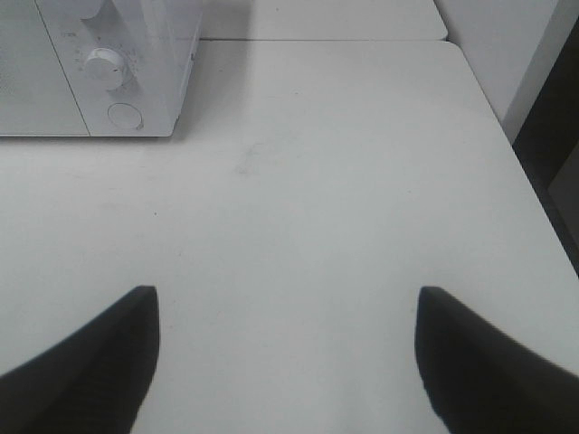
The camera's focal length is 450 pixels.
To face the microwave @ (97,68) head-on, the arm should shift in its camera frame up.
Compared with the fingertips, the microwave sits off to the side by 18 cm to the left.
The distance between the lens and the microwave is 43 cm.
